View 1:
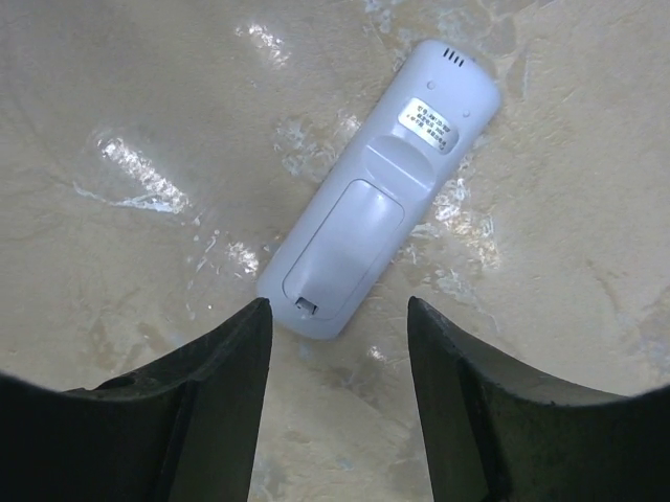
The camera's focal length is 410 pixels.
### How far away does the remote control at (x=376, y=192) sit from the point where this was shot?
It's 6.8 in away.

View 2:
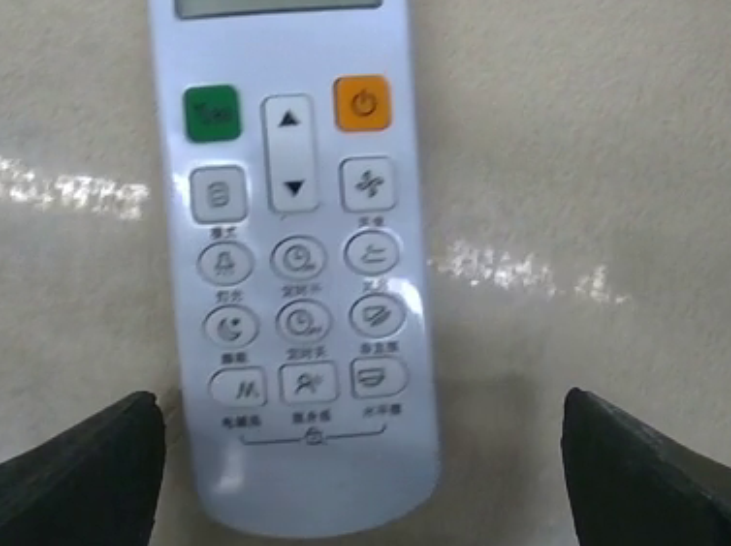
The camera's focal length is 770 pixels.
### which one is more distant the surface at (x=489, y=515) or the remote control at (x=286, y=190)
The surface at (x=489, y=515), I'd say.

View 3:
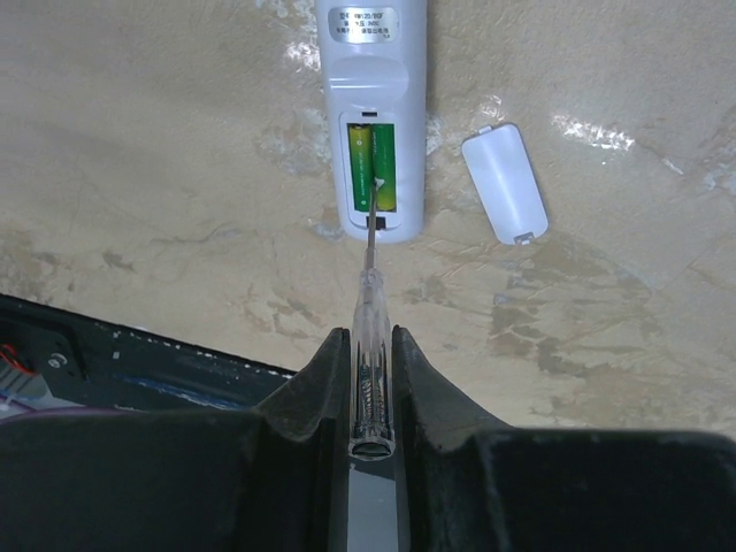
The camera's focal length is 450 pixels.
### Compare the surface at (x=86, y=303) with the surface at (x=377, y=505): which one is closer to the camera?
Looks like the surface at (x=86, y=303).

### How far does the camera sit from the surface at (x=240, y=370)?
I'd say 14.3 in.

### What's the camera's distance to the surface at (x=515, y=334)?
Depth: 11.4 in.

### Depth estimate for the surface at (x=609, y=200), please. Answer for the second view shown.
About 6.4 in.

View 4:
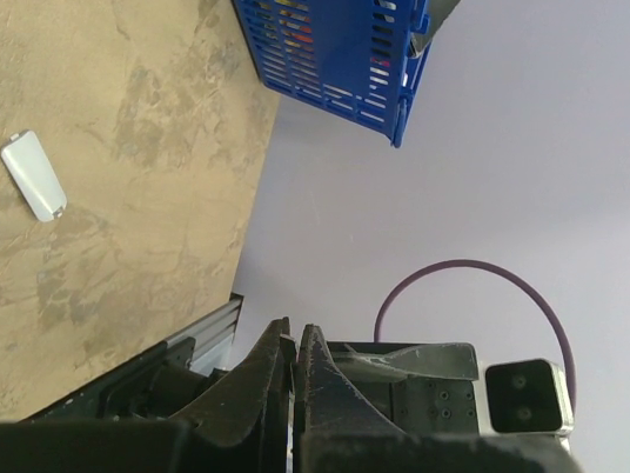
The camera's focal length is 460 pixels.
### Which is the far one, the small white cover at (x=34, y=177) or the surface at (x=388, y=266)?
The surface at (x=388, y=266) is farther.

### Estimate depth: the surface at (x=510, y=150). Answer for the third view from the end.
6.4 in, roughly.

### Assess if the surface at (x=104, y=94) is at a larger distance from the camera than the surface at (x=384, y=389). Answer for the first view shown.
nope

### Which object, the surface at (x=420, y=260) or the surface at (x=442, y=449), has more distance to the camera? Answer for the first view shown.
It's the surface at (x=420, y=260).

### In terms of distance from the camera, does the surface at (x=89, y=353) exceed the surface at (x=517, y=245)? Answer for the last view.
nope

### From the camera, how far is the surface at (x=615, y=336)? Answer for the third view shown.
10.9 in, roughly.

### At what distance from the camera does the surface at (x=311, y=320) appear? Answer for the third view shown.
About 12.4 in.

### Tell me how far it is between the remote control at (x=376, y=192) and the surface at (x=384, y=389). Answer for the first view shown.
The distance is about 4.1 in.

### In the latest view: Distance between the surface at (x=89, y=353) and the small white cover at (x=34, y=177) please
roughly 7.7 in

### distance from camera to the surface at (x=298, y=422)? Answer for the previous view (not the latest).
Estimated at 2.9 in.

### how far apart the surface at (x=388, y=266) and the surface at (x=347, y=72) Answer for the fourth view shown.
Around 13.7 in.

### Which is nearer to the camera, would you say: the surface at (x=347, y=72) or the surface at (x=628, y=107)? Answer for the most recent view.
Pretty sure it's the surface at (x=347, y=72).

